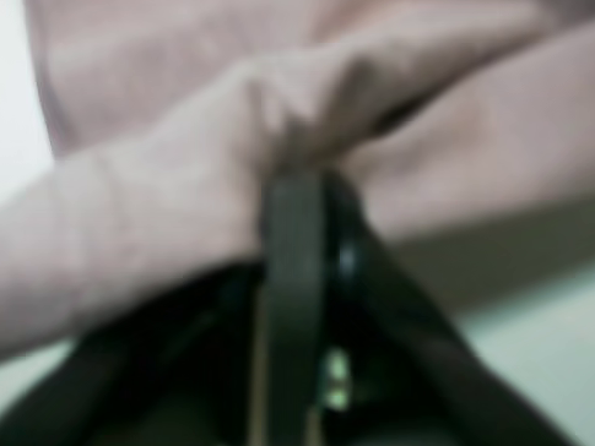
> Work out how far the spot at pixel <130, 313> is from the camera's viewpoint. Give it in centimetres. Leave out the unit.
9.0
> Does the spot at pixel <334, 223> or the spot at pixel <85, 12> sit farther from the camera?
spot at pixel <85, 12>
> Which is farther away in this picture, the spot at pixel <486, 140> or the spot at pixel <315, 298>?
spot at pixel <486, 140>
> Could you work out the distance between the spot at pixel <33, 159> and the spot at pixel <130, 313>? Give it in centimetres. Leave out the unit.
11.3
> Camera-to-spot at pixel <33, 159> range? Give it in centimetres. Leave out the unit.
18.5
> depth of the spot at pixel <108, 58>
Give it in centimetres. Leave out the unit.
16.9
